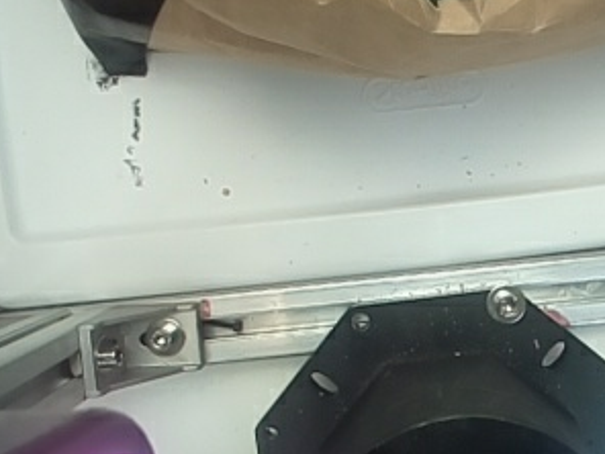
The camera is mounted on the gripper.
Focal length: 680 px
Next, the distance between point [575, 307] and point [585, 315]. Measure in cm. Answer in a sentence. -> Taking depth into account, point [575, 307] and point [585, 315] are 0.6 cm apart.
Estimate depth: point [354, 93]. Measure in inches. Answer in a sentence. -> The distance between the lens and point [354, 93] is 11.1 in.
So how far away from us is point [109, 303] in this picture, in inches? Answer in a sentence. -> Measured from the camera, point [109, 303] is 11.5 in away.
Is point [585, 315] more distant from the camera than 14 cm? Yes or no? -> yes
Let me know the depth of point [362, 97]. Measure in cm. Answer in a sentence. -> Point [362, 97] has a depth from the camera of 28.1 cm.
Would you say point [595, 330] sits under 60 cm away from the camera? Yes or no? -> yes
